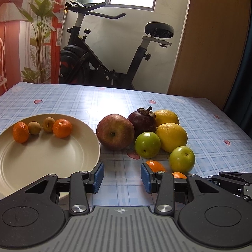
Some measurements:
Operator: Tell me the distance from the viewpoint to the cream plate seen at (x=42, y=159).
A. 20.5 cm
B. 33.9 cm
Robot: A
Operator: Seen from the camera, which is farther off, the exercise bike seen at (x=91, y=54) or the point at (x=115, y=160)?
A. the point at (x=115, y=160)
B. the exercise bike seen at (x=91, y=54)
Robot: B
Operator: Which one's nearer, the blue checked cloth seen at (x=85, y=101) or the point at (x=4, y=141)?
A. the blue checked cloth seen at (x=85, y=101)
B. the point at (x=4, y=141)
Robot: B
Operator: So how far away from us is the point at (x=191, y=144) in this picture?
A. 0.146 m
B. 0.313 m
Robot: B
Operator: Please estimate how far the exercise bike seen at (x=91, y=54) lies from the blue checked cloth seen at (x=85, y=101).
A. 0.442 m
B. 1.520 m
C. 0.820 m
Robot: C
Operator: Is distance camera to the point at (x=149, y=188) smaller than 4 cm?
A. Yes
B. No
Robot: B
